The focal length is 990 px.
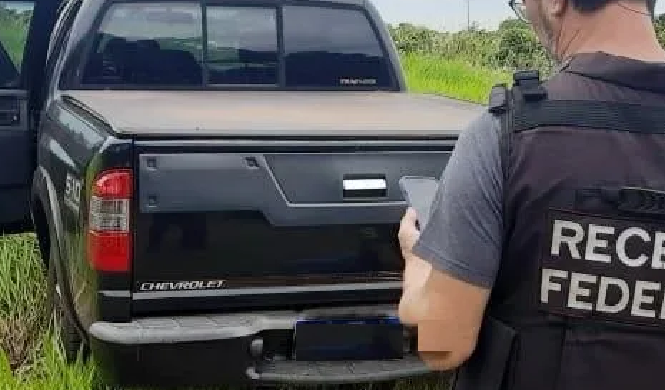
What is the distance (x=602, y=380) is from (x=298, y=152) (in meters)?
1.70

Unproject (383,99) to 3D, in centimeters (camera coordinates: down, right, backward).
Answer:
(-46, 25, -480)

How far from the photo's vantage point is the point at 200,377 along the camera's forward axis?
310 centimetres

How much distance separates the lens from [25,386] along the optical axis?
361 centimetres

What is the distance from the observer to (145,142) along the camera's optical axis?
2969 mm

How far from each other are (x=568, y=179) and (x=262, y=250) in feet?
5.61

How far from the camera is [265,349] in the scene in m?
3.17

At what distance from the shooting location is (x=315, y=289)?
325 cm

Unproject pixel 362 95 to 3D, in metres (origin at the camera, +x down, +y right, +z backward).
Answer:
(-0.50, 0.15, -4.99)

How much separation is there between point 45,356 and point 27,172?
109 cm

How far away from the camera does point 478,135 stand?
5.33 feet

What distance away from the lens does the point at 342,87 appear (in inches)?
199

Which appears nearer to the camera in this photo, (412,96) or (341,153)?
(341,153)

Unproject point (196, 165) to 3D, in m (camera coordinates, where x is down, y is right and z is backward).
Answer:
(-0.09, -0.41, -3.02)

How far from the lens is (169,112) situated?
371 cm

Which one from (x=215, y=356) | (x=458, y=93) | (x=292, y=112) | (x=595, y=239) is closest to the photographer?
(x=595, y=239)

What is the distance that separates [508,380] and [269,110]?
2.43m

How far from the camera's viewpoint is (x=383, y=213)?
3276 millimetres

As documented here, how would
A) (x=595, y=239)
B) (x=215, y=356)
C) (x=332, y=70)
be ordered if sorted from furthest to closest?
(x=332, y=70) → (x=215, y=356) → (x=595, y=239)

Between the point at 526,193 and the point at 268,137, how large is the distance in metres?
1.66

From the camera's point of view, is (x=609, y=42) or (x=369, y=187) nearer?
(x=609, y=42)

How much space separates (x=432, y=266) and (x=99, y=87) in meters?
3.22
